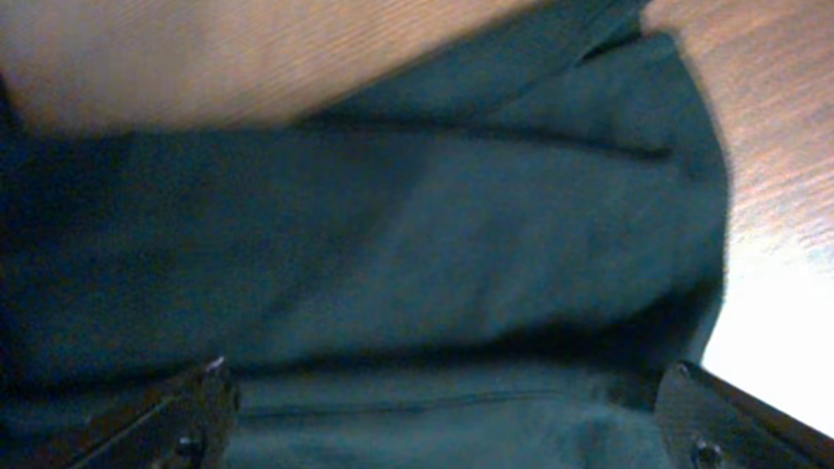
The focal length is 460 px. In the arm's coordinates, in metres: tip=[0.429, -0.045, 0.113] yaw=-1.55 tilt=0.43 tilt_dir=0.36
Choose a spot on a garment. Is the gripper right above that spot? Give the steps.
Garment: at (437, 254)
Where the gripper would land: (486, 283)
Error right in the image ≈ -0.023 m
Error up in the image ≈ 0.013 m
Image right, in the arm's axes = (cos(yaw), sin(yaw)) = (cos(-1.55), sin(-1.55)) = (0.021, -1.000)
Image up, in the arm's axes = (-sin(yaw), cos(yaw)) = (1.000, 0.021)
Move = error right * image right + error up * image up = -0.023 * (0.021, -1.000) + 0.013 * (1.000, 0.021) = (0.013, 0.023) m
Target = tip + move = (0.429, -0.045) + (0.013, 0.023) = (0.442, -0.022) m
Distance to move = sqrt(0.013^2 + 0.023^2) = 0.026 m
Lined up (within 0.02 m)? 0.026 >= 0.02, so no
